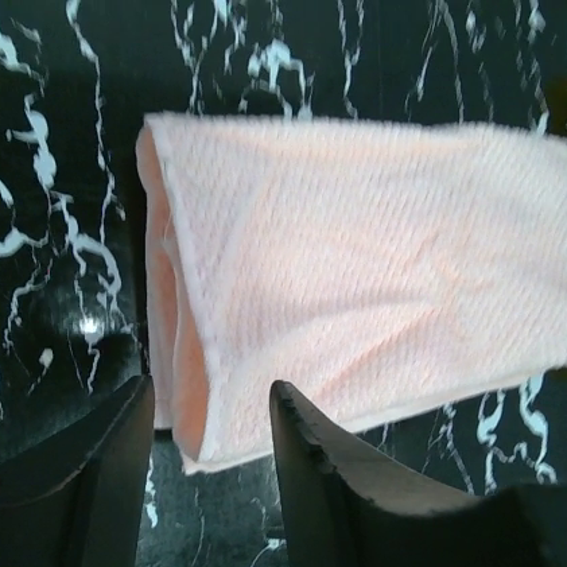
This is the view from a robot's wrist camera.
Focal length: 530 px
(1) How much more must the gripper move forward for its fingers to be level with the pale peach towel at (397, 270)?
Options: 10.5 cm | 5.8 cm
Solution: 10.5 cm
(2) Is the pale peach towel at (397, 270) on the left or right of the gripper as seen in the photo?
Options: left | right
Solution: right
